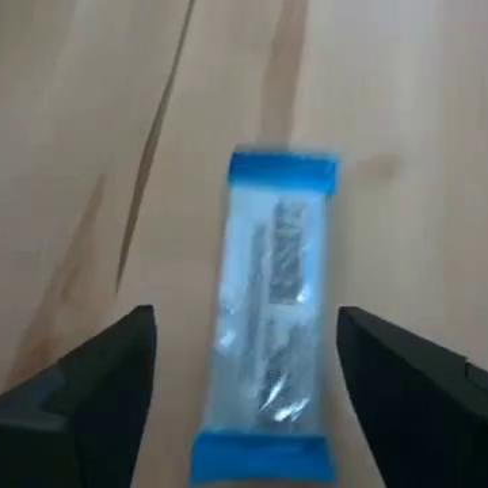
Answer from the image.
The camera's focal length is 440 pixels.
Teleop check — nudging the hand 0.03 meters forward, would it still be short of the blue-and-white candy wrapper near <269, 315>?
no
